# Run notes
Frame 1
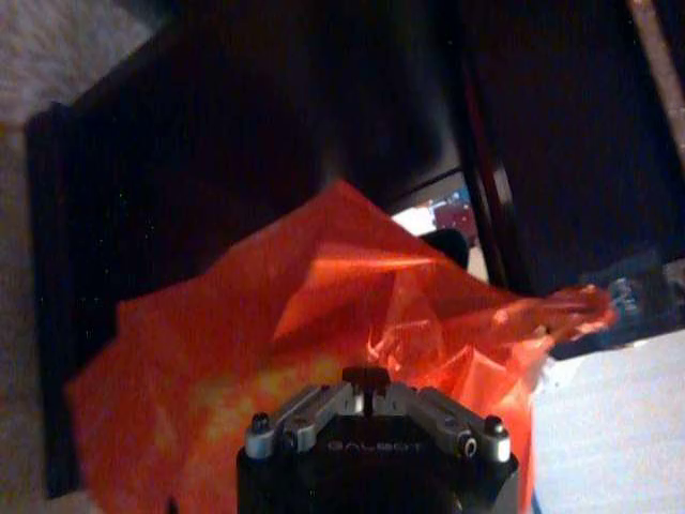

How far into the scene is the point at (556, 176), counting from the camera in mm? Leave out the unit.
306
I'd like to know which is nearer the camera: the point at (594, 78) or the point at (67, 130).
point at (594, 78)
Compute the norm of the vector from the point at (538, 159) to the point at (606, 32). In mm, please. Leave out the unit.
97
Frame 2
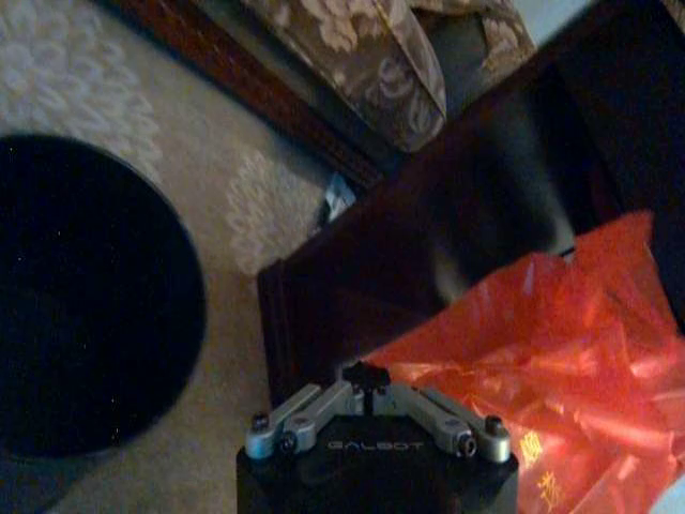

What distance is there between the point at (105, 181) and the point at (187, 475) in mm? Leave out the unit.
365
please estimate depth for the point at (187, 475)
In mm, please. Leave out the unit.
547
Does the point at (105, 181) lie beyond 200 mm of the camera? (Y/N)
Y
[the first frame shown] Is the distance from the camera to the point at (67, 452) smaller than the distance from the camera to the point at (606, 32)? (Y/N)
N
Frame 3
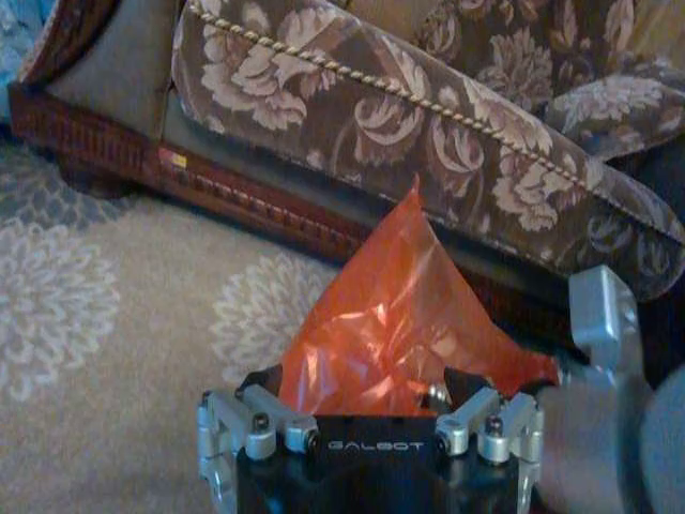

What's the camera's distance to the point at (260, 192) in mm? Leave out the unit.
806
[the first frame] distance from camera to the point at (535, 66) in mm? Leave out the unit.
315
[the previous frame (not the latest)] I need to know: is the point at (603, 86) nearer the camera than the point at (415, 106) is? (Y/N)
Y
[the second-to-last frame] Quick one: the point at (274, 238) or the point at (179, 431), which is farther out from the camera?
point at (274, 238)
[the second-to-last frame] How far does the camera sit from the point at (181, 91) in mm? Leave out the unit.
796
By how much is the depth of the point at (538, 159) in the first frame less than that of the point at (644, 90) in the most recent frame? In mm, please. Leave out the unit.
776
